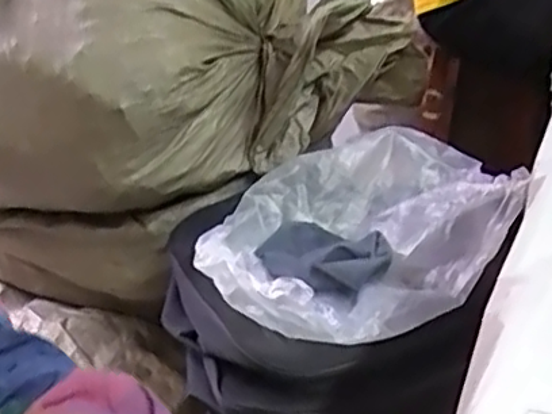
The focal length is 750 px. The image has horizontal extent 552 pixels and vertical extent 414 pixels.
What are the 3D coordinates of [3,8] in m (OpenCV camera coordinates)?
(-0.425, -0.309, 1.155)

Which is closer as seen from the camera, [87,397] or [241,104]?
[87,397]

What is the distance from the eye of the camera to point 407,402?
797 millimetres

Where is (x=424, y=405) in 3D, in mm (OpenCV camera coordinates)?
(153, 205, 785)

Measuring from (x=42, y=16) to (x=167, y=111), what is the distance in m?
0.24

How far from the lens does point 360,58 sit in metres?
1.22

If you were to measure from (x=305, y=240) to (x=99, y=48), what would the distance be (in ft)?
1.33

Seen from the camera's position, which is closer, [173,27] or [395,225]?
[395,225]

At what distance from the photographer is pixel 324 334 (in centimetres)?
80.6

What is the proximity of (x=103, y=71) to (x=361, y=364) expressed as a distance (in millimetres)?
544

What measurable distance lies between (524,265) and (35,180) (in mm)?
856

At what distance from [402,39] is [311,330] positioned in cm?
58.5

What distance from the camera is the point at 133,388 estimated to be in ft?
1.01

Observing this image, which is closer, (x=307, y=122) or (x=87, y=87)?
(x=87, y=87)

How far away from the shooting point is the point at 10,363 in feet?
0.96

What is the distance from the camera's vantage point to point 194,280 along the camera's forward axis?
38.74 inches

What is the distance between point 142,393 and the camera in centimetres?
30.9

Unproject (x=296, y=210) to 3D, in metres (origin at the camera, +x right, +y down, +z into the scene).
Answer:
(0.030, 0.005, 1.084)

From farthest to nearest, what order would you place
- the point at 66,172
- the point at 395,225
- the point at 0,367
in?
1. the point at 66,172
2. the point at 395,225
3. the point at 0,367

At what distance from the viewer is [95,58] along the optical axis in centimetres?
106.8

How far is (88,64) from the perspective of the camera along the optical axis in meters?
1.06

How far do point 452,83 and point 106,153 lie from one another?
825mm

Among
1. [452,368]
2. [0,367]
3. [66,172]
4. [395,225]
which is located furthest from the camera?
[66,172]
